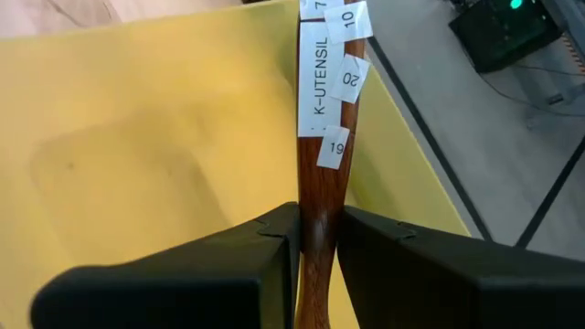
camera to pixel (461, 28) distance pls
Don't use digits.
Two hundred eighteen centimetres.

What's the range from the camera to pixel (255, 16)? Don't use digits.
Sixteen centimetres.

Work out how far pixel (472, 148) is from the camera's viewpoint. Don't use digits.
One hundred eighty-five centimetres.

